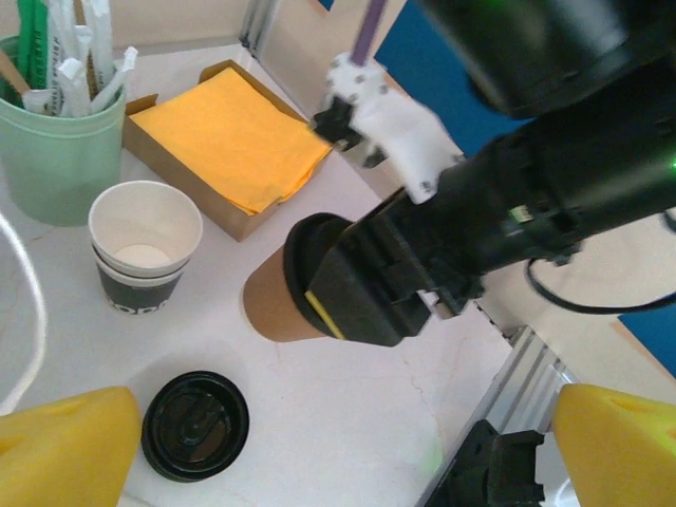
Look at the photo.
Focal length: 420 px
Estimate depth: point (67,406). Tell me briefly.
Roughly 82mm from the viewpoint.
Is the camera closer to point (168,175) than to point (93,231)? (Y/N)
N.
For this photo, is point (149,177) or point (649,77) closer to the camera? Answer in a sentence.
I'd say point (649,77).
